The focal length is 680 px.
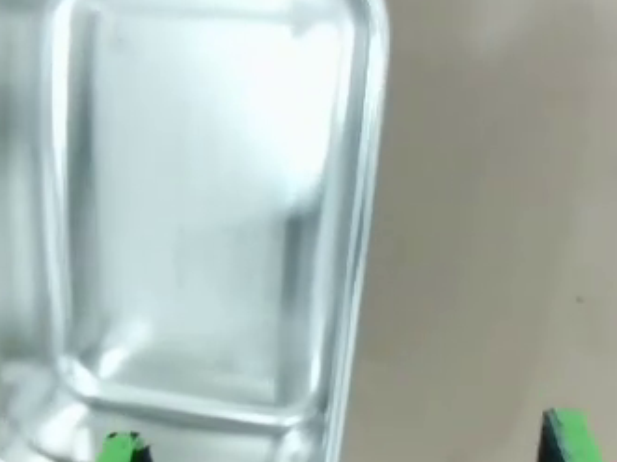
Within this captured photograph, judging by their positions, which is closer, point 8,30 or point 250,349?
point 8,30

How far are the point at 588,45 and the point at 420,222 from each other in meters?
0.079

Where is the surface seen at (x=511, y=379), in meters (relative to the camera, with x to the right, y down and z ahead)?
(0.073, 0.053, 0.232)

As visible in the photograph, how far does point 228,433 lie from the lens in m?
0.249

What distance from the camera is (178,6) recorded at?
0.674ft

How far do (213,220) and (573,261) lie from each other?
12.2cm

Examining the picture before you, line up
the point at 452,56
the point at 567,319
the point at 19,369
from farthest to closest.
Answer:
the point at 19,369 → the point at 567,319 → the point at 452,56

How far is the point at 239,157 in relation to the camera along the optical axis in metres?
0.219

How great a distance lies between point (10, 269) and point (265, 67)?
126 mm

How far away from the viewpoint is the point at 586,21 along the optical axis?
189 mm

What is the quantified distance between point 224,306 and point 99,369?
6.2 cm

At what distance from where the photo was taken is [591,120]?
0.199 metres

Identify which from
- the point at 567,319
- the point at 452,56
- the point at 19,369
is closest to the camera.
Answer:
the point at 452,56

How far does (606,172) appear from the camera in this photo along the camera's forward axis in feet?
0.668

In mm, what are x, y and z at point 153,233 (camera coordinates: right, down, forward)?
(-54, 1, 232)

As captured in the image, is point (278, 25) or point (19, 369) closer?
point (278, 25)

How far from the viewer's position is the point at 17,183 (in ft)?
0.765

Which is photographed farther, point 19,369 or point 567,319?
point 19,369

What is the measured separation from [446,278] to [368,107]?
0.065 meters

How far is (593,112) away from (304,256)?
4.18 inches

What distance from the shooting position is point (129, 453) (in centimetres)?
12.2

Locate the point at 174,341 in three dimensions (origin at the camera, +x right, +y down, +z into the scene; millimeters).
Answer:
(-50, 41, 245)

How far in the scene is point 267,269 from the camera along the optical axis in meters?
0.230
